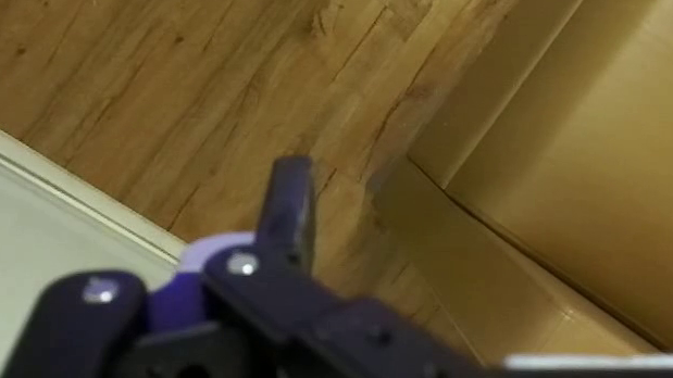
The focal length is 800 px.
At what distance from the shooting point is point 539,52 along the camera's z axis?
1.109 m

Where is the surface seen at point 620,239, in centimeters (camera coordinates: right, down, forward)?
(35.2, 6.2, 97.8)

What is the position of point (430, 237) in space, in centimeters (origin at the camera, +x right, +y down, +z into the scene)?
(12.8, 6.5, 108.9)

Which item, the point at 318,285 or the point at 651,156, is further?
the point at 651,156

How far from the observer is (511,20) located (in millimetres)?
1257

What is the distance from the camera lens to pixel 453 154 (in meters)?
1.152

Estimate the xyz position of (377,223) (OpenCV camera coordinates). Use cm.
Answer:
(7.8, 6.2, 148.8)

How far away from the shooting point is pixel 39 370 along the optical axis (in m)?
0.099

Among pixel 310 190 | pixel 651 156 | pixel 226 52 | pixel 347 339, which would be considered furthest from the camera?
pixel 226 52

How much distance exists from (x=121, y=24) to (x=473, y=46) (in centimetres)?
61.3

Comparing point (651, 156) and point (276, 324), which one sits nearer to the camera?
point (276, 324)

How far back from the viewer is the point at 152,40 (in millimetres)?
1322

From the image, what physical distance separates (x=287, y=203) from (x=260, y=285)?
0.089 feet

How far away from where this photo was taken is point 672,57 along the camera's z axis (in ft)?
3.084

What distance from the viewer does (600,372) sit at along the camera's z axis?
9.8 centimetres

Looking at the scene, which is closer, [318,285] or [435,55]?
[318,285]

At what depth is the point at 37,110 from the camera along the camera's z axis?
1.324 metres

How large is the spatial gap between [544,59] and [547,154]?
0.189 m

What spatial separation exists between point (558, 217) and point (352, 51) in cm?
56.4

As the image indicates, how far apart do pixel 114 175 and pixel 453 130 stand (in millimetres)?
584

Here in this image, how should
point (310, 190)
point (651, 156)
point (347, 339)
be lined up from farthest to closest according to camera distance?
point (651, 156) > point (310, 190) > point (347, 339)

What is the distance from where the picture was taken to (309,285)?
11.5 centimetres

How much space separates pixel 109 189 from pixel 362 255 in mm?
466
